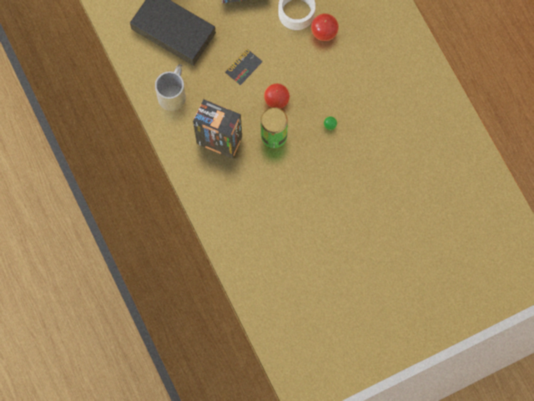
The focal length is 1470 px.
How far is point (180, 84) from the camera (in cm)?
365.5
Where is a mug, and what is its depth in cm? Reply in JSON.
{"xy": [171, 89], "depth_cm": 368.5}
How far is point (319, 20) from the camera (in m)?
3.672
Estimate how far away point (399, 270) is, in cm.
356.0
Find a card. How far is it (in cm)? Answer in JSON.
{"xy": [244, 67], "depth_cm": 370.4}
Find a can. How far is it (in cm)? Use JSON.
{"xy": [274, 127], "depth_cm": 353.2}
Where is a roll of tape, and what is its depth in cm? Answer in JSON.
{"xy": [294, 22], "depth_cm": 368.9}
